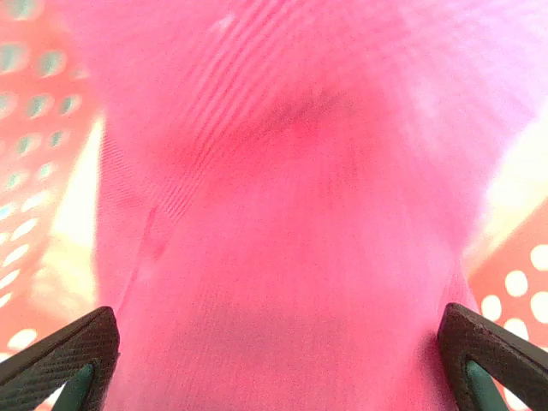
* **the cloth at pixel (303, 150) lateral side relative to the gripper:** Right
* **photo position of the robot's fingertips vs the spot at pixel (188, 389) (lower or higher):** Higher
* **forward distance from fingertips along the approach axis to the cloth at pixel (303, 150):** 6.4cm
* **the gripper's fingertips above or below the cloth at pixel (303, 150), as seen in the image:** Below
